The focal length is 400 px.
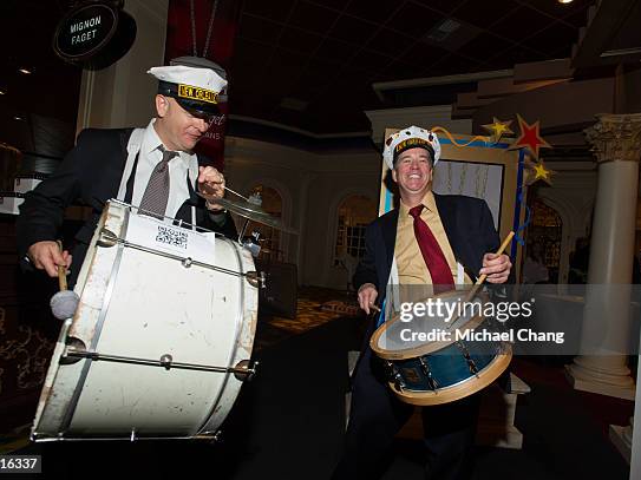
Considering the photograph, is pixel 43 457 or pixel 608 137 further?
pixel 608 137

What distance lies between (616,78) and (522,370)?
391 centimetres

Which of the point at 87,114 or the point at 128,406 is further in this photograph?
the point at 87,114

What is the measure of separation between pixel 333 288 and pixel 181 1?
9780mm

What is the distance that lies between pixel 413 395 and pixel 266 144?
10.9m

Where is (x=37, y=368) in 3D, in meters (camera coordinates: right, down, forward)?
(-1.83, 0.83, 2.58)

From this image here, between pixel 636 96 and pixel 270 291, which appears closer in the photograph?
pixel 636 96

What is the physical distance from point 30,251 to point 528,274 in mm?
7262

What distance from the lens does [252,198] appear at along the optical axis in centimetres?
141

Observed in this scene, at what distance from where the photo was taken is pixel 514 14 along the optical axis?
5180 mm

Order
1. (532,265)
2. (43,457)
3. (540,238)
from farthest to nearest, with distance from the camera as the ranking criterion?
(540,238)
(532,265)
(43,457)

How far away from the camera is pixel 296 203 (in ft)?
41.0

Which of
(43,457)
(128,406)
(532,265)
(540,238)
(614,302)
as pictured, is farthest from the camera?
(540,238)

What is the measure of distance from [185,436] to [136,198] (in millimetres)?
847

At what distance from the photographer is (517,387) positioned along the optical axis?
2.84 m

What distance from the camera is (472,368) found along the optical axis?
4.31 ft

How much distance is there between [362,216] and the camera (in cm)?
1293

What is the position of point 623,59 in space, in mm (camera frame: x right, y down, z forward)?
(3260, -1940, 4277)

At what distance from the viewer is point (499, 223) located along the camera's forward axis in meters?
3.34

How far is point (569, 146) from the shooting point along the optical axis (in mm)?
7330

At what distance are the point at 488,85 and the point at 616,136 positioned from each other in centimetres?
217

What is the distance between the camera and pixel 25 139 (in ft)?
19.9

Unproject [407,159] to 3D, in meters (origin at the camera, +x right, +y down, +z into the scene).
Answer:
(0.42, -0.39, 1.92)
